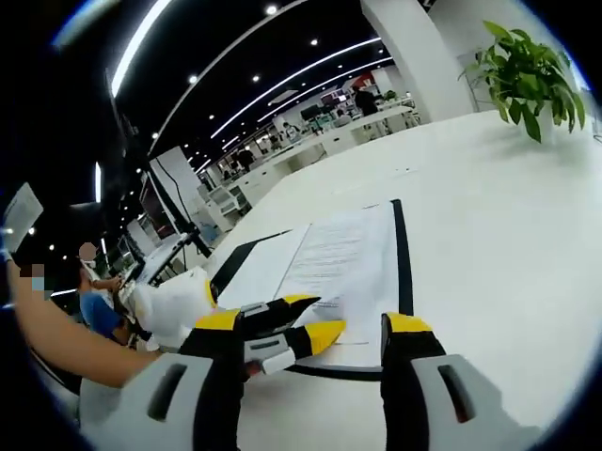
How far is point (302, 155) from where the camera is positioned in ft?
11.52

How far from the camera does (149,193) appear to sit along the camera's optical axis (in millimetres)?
530

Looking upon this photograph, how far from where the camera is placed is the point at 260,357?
0.465 feet

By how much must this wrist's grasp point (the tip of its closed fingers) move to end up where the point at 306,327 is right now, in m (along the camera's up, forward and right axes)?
(-0.033, 0.054, -0.006)

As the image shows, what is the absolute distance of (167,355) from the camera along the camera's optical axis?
0.247 ft

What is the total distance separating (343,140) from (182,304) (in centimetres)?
239.3

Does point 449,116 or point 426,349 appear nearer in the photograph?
point 426,349

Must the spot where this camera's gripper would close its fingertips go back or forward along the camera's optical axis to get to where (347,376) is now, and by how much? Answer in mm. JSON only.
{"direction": "forward", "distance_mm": 26}

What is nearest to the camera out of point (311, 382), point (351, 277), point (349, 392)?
point (349, 392)

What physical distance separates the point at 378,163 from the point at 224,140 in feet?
20.42

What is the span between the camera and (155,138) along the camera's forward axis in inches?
113.95

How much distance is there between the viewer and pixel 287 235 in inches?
18.56

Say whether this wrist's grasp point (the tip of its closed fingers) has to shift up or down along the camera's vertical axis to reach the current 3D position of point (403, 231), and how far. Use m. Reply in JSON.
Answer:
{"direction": "up", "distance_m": 0.060}

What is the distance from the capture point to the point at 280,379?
0.18 m

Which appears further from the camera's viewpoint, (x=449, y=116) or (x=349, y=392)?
(x=449, y=116)

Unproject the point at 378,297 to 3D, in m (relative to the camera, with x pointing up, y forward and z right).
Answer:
(-0.074, 0.203, 0.078)

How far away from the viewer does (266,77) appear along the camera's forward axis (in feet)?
12.22

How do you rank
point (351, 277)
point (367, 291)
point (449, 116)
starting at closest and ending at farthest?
1. point (367, 291)
2. point (351, 277)
3. point (449, 116)

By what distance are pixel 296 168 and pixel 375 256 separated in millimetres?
3252

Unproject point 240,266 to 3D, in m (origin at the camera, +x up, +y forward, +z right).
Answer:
(-0.090, 0.475, -0.172)

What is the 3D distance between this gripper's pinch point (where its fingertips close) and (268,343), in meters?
0.07

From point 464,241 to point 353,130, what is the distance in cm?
234.1

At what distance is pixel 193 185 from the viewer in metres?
4.32

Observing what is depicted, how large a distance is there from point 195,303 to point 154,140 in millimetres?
4731

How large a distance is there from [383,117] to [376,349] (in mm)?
2579

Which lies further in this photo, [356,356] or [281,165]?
[281,165]

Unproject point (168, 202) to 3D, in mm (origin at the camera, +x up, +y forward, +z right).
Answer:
(107, 615, -530)
